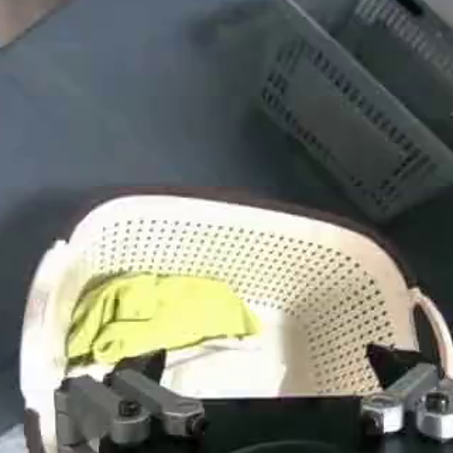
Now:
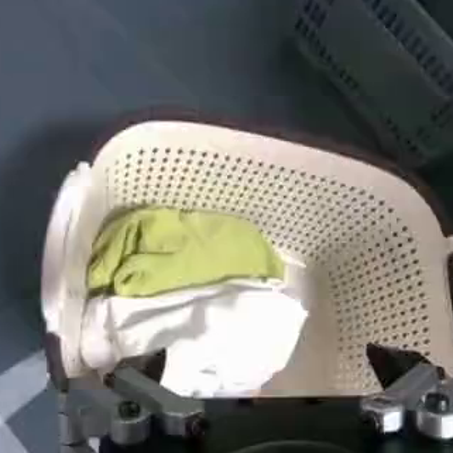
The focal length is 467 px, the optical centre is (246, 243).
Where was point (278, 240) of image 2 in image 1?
[254, 298]
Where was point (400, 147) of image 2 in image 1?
[366, 201]
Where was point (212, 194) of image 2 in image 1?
[186, 258]
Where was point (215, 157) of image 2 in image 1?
[187, 225]
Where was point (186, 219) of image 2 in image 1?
[163, 284]
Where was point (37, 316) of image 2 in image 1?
[16, 390]
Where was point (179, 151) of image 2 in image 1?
[153, 222]
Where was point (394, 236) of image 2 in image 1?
[363, 289]
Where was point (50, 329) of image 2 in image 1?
[27, 406]
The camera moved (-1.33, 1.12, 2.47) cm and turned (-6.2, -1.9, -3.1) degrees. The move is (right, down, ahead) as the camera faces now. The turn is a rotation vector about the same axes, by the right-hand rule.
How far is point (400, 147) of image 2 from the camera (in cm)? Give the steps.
In image 1: (366, 201)
Lens distortion: small
Corrected for the turn = (366, 201) rotated by (6.2, 1.9, 3.1) degrees = (388, 156)
Disparity in x = 388 - 400 = -12 px
Pixels from centre = 388 - 246 = 142 px
Depth = (focal length * move right - pixels from centre * move ahead) / disparity = (467 * (-1.33) - 142 * 2.47) / (-12) = (-621.11 - 350.74) / (-12) = -971.85 / (-12) = 81.0 cm
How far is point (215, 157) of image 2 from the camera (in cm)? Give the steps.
In image 1: (187, 225)
Lens distortion: small
Corrected for the turn = (187, 225) rotated by (6.2, 1.9, 3.1) degrees = (205, 171)
Disparity in y = 171 - 157 = 14 px
Pixels from centre = 171 - 243 = -72 px
Depth = (focal length * move down - pixels from centre * move ahead) / disparity = (467 * 1.12 - (-72) * 2.47) / 14 = (523.04 - (-177.84)) / 14 = 700.88 / 14 = 50.1 cm
